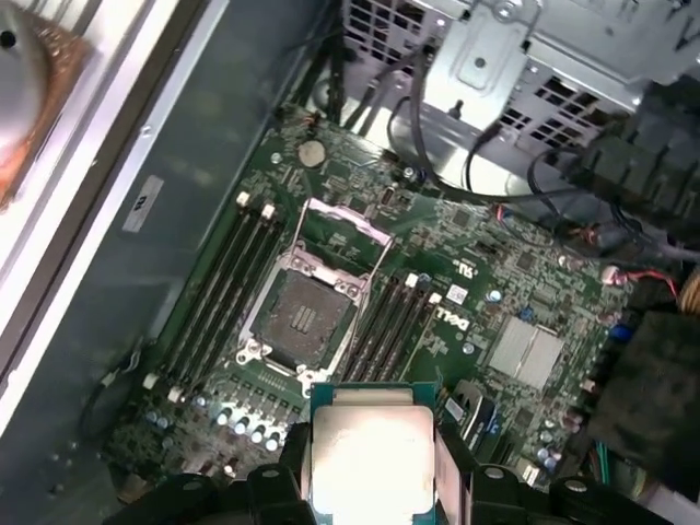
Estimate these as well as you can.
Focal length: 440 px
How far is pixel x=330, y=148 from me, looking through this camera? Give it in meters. 0.33 m
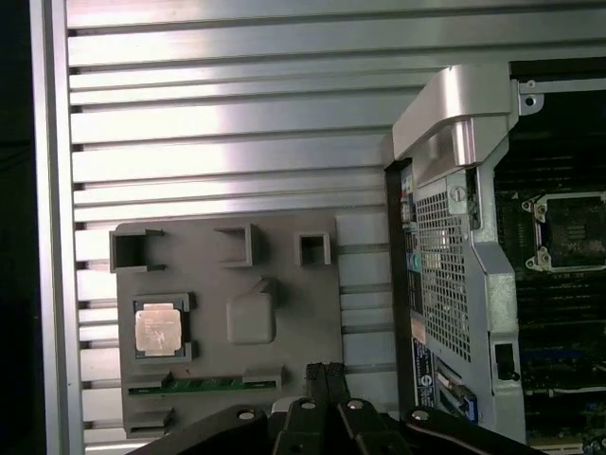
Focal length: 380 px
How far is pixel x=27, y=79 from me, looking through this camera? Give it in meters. 1.22 m
